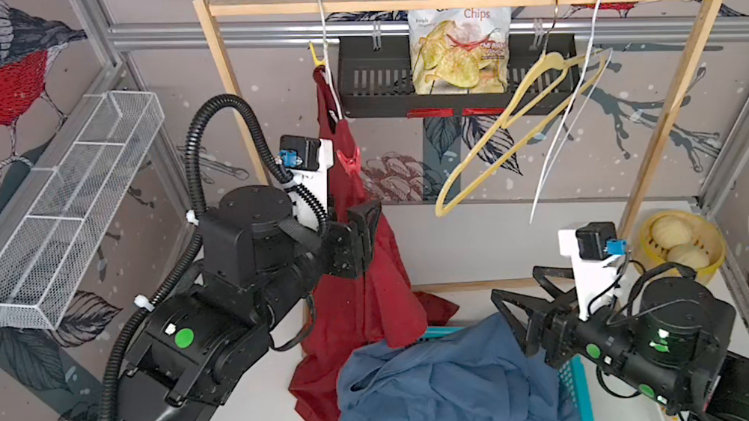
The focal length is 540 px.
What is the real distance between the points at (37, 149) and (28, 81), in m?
0.098
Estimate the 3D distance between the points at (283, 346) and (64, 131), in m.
0.589
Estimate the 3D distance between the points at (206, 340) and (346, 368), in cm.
35.8
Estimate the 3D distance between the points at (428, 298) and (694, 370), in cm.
66.0
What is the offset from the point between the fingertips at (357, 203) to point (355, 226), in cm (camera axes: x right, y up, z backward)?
0.9, -3.1, 9.8
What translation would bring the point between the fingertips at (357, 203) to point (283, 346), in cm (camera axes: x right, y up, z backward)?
-6.1, -14.8, 9.9
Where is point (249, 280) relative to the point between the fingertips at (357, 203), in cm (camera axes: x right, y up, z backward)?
-6.5, -7.8, 19.1
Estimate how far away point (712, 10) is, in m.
0.645
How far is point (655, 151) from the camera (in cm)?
81.7
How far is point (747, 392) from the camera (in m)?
0.457
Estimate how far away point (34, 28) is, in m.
0.808
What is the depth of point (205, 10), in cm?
61.4
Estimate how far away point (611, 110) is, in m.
1.130
